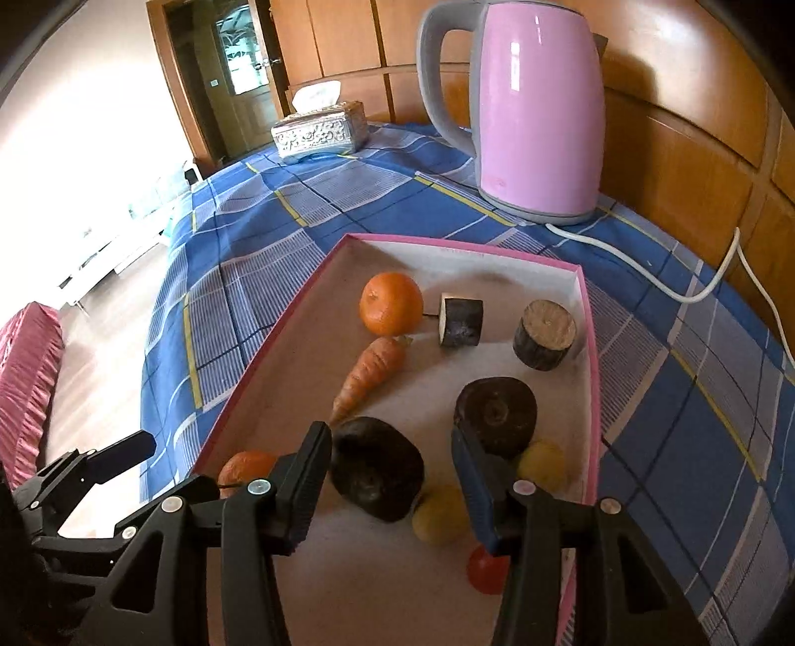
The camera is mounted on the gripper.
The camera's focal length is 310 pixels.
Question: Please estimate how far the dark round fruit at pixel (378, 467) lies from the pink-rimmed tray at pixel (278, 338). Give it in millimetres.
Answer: 107 millimetres

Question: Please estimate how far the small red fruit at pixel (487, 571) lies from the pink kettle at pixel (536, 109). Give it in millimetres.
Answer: 312 millimetres

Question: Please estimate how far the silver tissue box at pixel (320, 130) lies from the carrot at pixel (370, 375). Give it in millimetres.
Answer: 508 millimetres

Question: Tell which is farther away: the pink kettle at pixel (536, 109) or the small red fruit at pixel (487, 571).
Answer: The pink kettle

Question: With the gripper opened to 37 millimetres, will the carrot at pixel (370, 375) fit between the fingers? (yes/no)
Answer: Yes

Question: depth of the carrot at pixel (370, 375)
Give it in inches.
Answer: 6.4 inches

